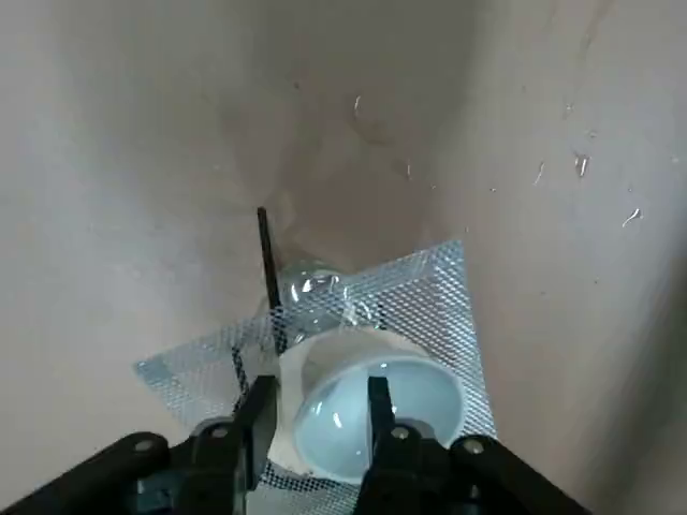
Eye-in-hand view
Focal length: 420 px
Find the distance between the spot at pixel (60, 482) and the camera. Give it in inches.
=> Around 3.5 in
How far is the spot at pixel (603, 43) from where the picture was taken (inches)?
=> Around 10.3 in
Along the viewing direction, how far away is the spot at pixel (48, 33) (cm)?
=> Around 20.7 cm
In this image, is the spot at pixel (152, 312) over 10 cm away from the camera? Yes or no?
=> Yes
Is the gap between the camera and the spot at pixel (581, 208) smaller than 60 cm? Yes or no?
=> Yes
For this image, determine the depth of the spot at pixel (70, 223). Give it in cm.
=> Around 24.7 cm
